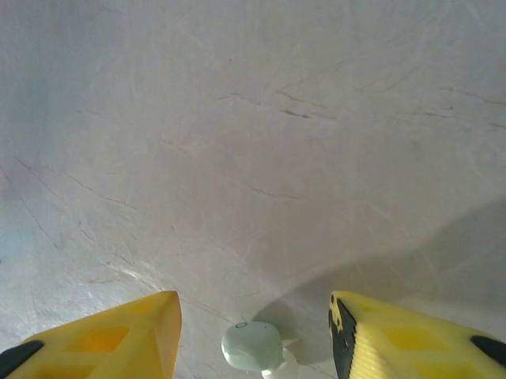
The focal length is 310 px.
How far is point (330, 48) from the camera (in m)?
0.088
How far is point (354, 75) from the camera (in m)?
0.087
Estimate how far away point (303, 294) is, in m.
0.103
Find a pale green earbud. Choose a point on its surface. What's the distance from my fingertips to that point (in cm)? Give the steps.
Where the fingertips would meet: pixel (254, 307), depth ≈ 9.3 cm
Pale green earbud: pixel (253, 346), depth ≈ 9.9 cm
Ahead = object depth − fingertip depth = 9.9 − 9.3 = 0.6 cm
Right of the fingertips ≈ 0.0 cm
Down from the fingertips ≈ 1.5 cm
Distance = √(ahead² + right² + down²) = √(0.6² + 0.0² + 1.5²) = 1.6 cm
